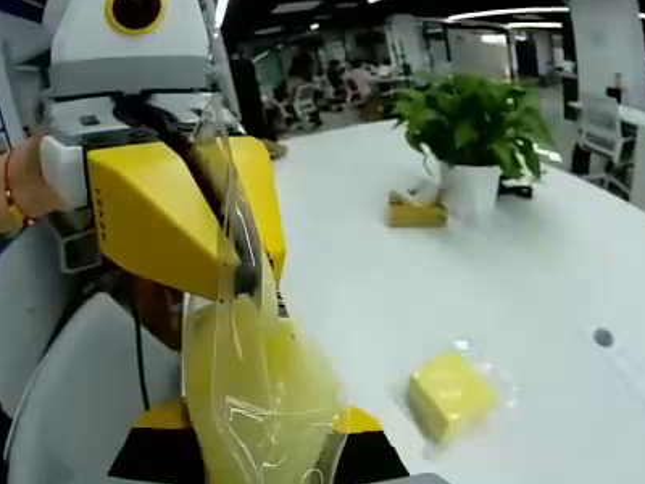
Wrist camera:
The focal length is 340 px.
(1) Looking at this photo, what's the depth of the potted plant @ <476, 123>, in centimetres? Roughly is fine.
Solution: 61
(2) Looking at this photo, what's the depth of pixel <49, 273>, in centimetres? Roughly is fine.
Solution: 171
(3) Looking at this photo, what's the depth of the small yellow-brown box @ <418, 207>, in centimetres? Roughly is fine.
Solution: 72
(4) Looking at this photo, what's the depth of the yellow block @ <453, 392>, in centimetres? Roughly is fine.
Solution: 33
(5) Looking at this photo, what's the depth of pixel <26, 457>, in centimetres? Roughly is fine.
Solution: 17
